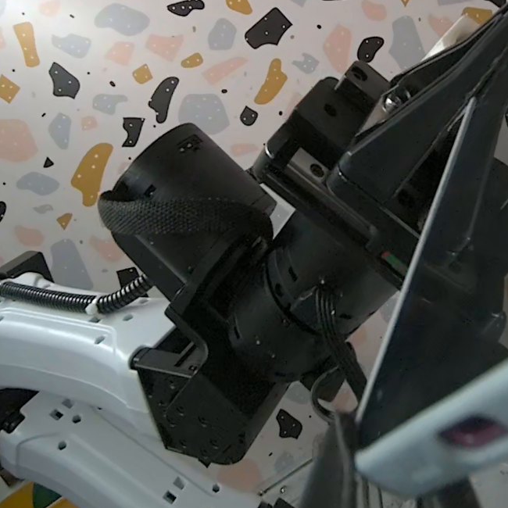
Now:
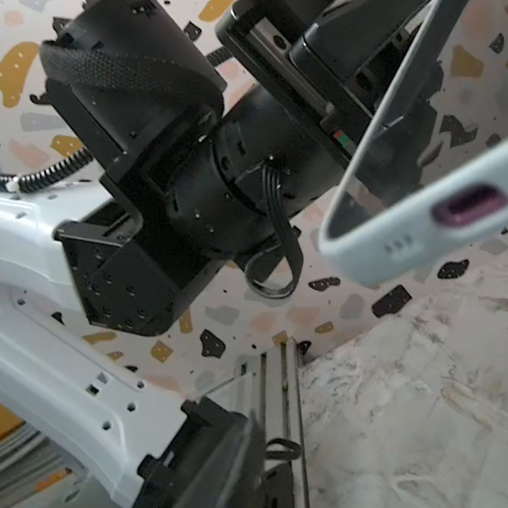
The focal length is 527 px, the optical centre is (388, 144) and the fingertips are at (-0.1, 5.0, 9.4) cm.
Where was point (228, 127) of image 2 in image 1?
[278, 253]
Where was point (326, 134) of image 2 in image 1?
[373, 256]
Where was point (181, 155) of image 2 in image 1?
[238, 280]
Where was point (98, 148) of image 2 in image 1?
[161, 281]
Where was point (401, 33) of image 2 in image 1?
[439, 145]
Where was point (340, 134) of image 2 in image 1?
[387, 254]
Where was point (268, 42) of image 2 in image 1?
[305, 173]
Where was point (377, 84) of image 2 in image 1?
[420, 199]
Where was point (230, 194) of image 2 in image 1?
[287, 319]
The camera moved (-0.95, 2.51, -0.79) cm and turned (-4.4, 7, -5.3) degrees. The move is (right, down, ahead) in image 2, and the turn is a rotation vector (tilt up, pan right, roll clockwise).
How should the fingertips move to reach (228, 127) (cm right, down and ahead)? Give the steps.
Same point in image 1: (278, 253)
Lens distortion: small, but non-square pixels can throw off triangulation
Depth by eye ≈ 22.9 cm
Right of the camera = (x - centre x) × depth / focal length = (228 - 388) × 22.9 / 527 = -7.0 cm
Down from the camera = (y - centre y) × depth / focal length = (127 - 144) × 22.9 / 527 = -0.7 cm
From the fingertips = (right, down, depth) - fingertips = (-7.0, -0.7, 22.9) - (-0.1, 5.0, 9.4) = (-6.9, -5.7, 13.5) cm
Between the fingers? no
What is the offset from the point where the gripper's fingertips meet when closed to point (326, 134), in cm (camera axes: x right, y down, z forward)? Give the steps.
Same point in image 1: (373, 256)
Lens distortion: small, but non-square pixels can throw off triangulation
Depth by eye ≈ 19.7 cm
Right of the camera = (x - centre x) × depth / focal length = (326 - 388) × 19.7 / 527 = -2.3 cm
Down from the camera = (y - centre y) × depth / focal length = (134 - 144) × 19.7 / 527 = -0.4 cm
From the fingertips = (right, down, depth) - fingertips = (-2.3, -0.4, 19.7) - (-0.1, 5.0, 9.4) = (-2.2, -5.4, 10.3) cm
Between the fingers? no
